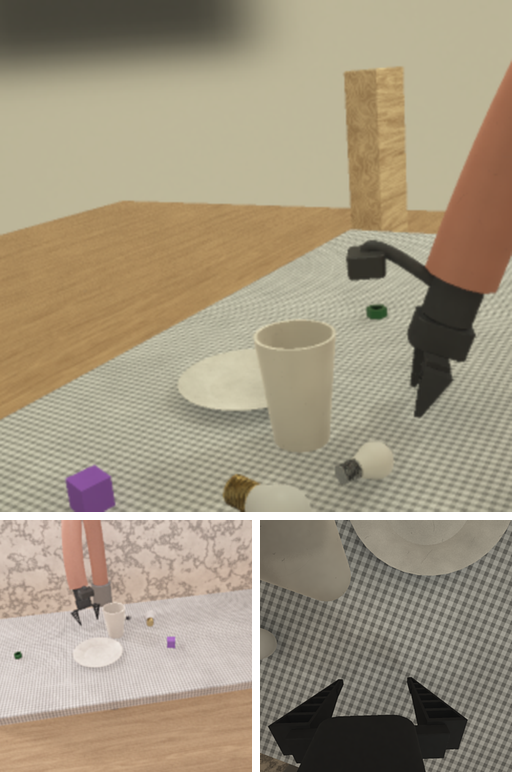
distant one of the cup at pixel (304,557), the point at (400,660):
the point at (400,660)
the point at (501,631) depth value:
14.0 cm
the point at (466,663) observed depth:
14.2 cm
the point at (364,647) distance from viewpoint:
14.2 cm
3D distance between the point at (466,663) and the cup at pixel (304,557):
16.2 cm
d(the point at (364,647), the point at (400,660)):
4.1 cm
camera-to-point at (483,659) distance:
14.1 cm
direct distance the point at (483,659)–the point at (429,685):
6.3 cm
